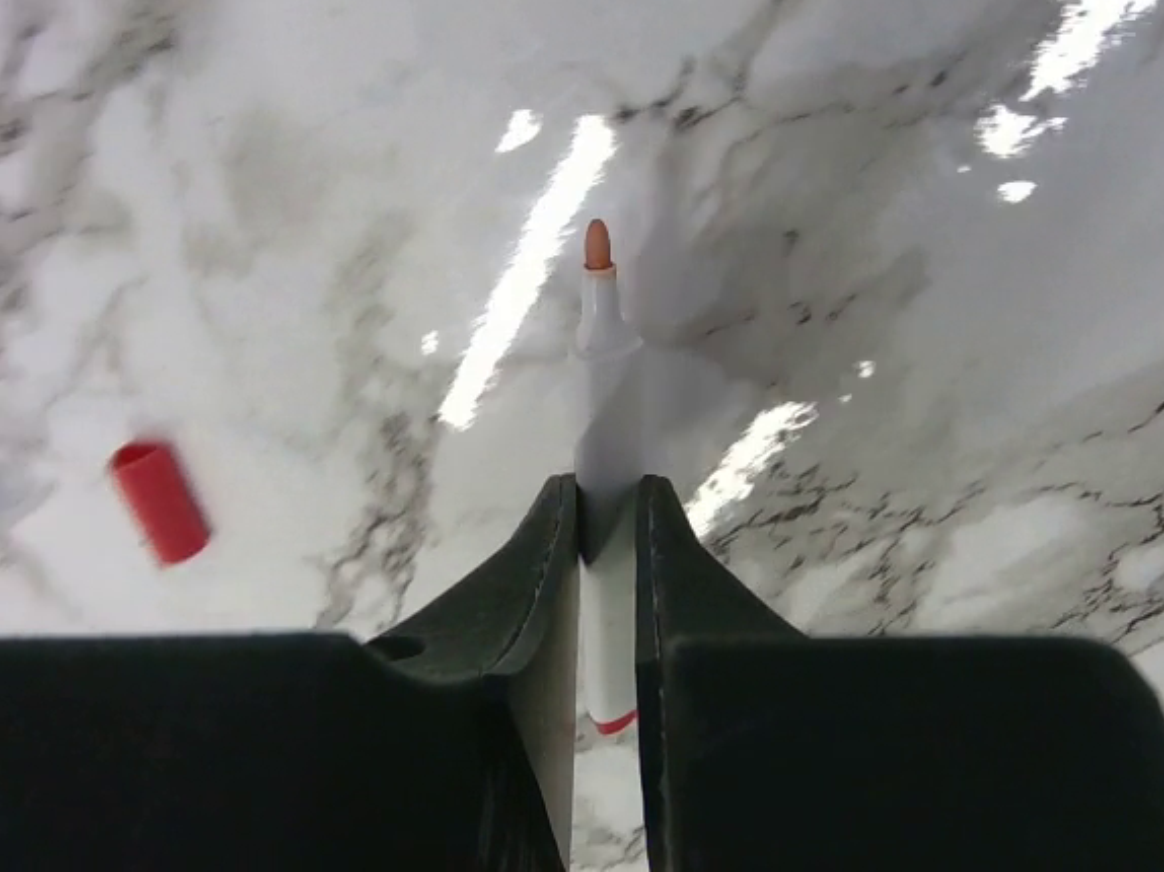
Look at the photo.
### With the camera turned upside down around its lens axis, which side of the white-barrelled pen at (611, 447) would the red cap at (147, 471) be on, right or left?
right

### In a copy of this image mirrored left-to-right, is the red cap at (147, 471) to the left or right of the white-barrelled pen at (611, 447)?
right

